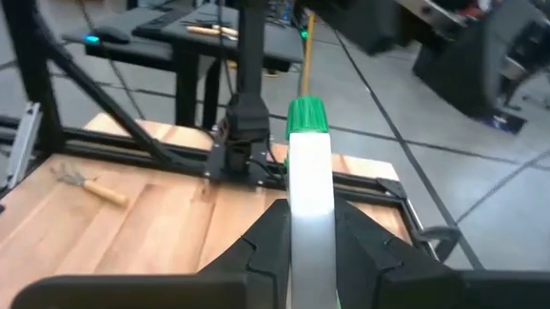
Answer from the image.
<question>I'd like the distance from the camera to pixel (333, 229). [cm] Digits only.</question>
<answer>9.3</answer>
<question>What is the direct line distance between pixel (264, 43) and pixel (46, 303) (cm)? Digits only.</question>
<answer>53.8</answer>
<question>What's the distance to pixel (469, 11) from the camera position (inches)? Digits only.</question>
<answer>6.8</answer>
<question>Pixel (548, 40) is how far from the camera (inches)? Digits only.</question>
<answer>6.9</answer>
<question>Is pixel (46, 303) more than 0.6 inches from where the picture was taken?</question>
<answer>Yes.</answer>
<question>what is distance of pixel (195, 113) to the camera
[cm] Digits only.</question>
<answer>116.1</answer>
